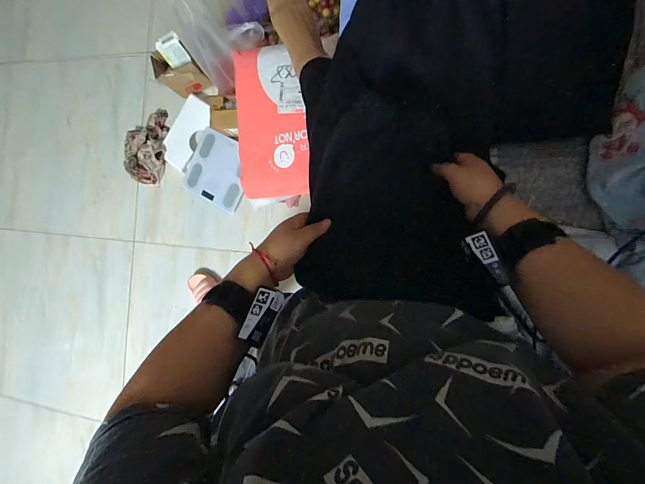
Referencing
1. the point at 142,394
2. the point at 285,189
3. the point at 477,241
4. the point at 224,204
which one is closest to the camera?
the point at 142,394

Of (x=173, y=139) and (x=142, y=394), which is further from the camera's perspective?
(x=173, y=139)

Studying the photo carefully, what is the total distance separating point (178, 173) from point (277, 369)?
3.626ft

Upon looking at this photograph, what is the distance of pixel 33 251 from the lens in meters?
1.34

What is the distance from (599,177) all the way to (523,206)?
0.852 feet

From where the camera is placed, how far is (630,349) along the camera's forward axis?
0.26m

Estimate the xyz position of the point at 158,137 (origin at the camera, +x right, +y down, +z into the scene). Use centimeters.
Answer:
(-65.2, -41.7, 119.5)

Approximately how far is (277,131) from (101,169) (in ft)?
3.16

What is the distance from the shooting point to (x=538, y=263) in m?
0.33

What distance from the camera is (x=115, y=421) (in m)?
0.28

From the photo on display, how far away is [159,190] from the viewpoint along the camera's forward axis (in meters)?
1.22

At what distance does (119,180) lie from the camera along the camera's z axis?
1.27 meters

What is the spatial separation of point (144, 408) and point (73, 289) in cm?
136.7

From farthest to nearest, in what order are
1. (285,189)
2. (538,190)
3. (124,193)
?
1. (124,193)
2. (285,189)
3. (538,190)

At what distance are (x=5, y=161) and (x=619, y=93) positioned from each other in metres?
2.21

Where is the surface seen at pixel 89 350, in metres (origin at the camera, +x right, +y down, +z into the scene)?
(-1.008, 0.468, 1.298)

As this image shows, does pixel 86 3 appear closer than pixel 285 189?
No

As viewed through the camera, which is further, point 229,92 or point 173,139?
point 173,139

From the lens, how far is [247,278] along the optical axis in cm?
37.8

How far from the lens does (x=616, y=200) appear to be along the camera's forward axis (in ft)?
1.59

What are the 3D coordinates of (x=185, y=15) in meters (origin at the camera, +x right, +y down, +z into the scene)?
(-0.375, -0.620, 0.820)

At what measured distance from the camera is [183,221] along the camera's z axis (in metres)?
1.19

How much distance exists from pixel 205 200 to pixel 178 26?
0.55 metres
